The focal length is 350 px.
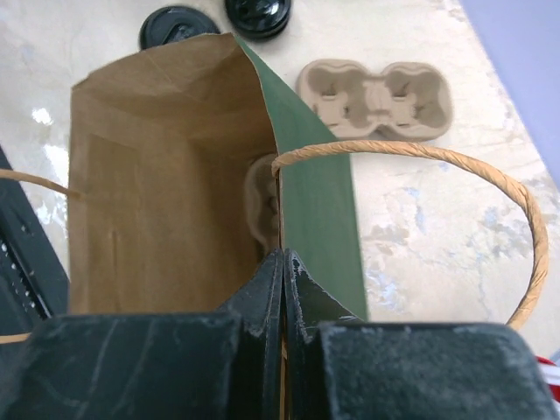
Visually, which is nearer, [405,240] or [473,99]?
[405,240]

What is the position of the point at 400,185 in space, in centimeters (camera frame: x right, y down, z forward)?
(16.6, -4.4, 50.4)

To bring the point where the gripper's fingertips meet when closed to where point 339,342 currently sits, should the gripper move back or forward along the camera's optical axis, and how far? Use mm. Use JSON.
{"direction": "back", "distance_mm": 117}

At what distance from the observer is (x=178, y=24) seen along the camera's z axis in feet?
1.152

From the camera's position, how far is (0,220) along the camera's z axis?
38.7 centimetres

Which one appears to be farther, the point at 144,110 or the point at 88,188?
the point at 144,110

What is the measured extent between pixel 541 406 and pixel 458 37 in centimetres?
66.8

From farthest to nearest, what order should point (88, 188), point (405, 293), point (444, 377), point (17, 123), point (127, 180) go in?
point (405, 293), point (17, 123), point (127, 180), point (88, 188), point (444, 377)

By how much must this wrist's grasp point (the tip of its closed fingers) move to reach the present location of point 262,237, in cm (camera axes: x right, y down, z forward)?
(-2.5, 0.5, 21.4)

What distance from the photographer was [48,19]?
0.422 m

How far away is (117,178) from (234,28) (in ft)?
1.090

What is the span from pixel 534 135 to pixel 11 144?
75.1 centimetres

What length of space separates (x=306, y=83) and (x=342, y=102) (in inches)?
2.88

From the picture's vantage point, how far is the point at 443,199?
517 millimetres

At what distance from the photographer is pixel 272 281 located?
0.105m

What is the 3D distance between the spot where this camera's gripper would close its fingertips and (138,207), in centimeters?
13.1

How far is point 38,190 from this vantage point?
0.398 m

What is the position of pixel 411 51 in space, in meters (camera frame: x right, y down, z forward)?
(0.196, -0.258, 0.536)

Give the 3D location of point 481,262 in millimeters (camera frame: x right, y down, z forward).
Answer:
(296, 71, 519)

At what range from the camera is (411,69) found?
462mm

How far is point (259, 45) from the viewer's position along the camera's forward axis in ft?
1.575

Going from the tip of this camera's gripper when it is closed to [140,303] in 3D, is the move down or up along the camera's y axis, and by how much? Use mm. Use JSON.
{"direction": "down", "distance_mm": 39}

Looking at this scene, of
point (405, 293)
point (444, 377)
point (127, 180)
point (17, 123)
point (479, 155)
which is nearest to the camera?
point (444, 377)

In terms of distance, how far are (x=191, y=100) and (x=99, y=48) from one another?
11.78 inches

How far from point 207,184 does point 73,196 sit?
11.5 centimetres

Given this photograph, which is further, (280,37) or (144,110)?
(280,37)

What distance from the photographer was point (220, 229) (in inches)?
12.07
